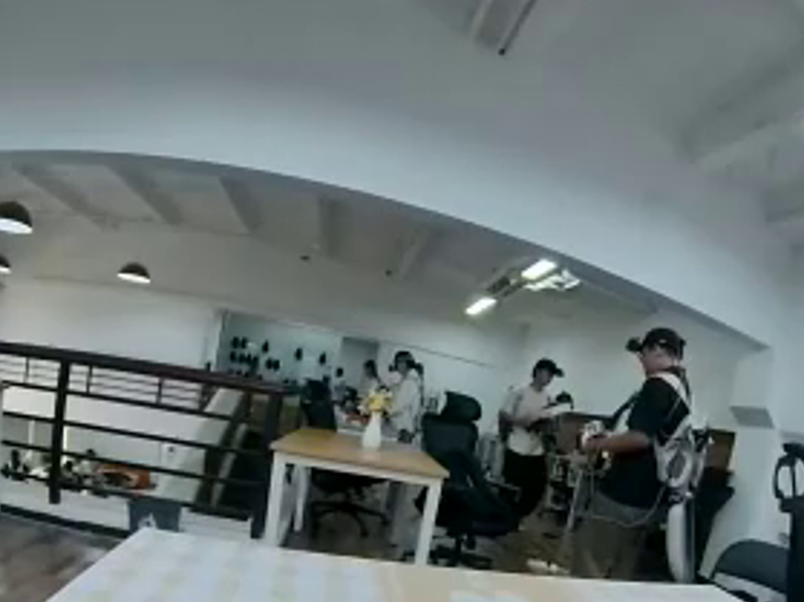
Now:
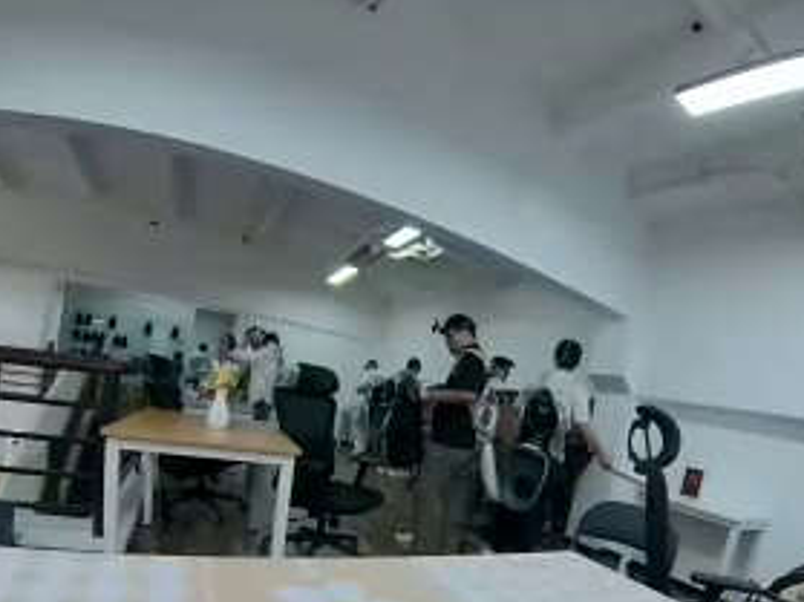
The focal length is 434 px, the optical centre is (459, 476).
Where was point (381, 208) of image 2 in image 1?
[516, 242]
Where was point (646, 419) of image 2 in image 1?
[793, 455]
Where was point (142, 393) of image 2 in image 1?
[298, 412]
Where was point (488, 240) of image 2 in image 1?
[622, 270]
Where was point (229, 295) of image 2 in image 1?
[374, 324]
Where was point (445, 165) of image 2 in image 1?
[583, 201]
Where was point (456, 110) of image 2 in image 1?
[590, 146]
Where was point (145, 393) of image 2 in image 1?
[301, 413]
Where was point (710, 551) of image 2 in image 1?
out of view
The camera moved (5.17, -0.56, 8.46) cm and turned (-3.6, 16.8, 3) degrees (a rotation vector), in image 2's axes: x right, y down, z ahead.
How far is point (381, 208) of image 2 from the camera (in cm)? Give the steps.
Match in image 1: (516, 242)
Lens distortion: too large to triangulate
Depth by eye ≈ 219.1 cm
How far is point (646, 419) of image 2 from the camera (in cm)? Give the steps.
Match in image 1: (793, 455)
Lens distortion: too large to triangulate
Depth by eye ≈ 112.3 cm
